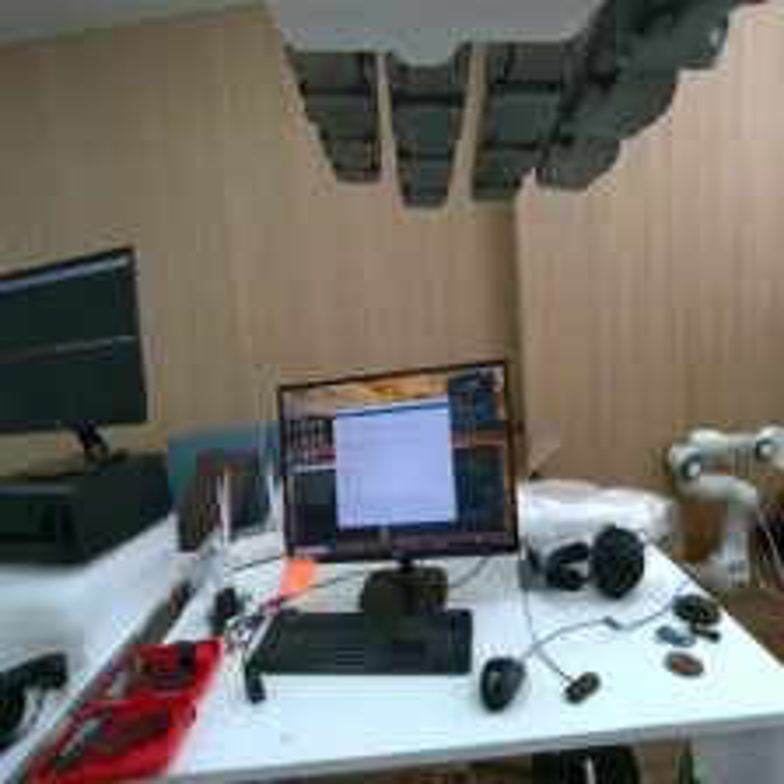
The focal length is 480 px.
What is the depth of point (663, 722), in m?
0.710
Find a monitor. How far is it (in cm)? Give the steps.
Position in the image: (397, 460)
Endpoints: (286, 483), (512, 463)
Apparent size = √((512 − 286)² + (483 − 463)²) = 227 px
Physical size ≈ 51.7 cm
Depth = focal length × physical size / apparent size = 480 × 51.7 / 227 = 109.3 cm
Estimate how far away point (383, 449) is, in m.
1.083
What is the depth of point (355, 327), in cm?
262.0
